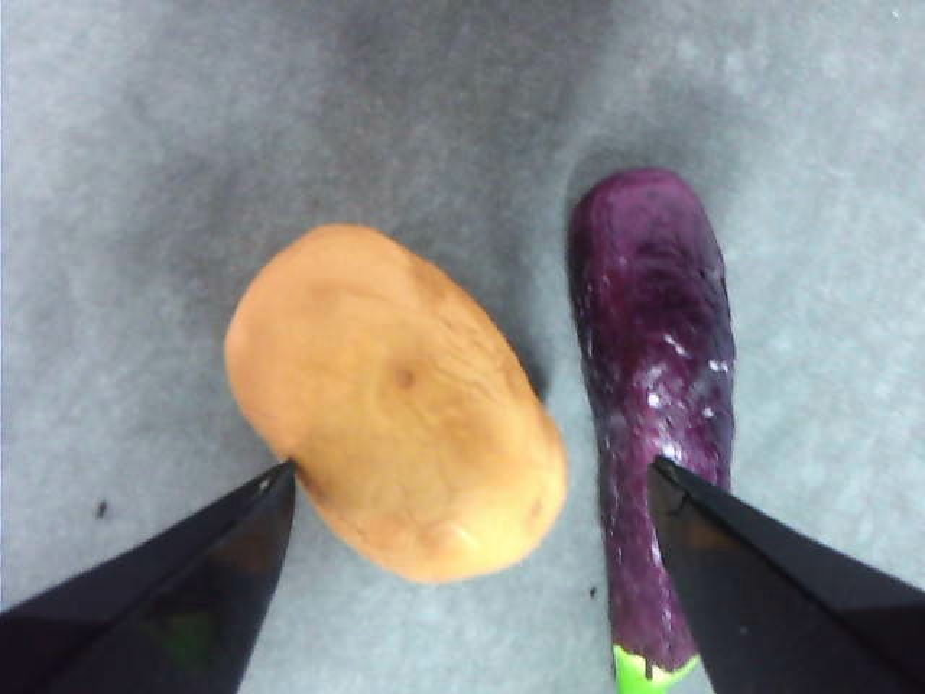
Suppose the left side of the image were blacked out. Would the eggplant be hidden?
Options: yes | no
no

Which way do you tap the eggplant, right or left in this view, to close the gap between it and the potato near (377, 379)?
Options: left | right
left

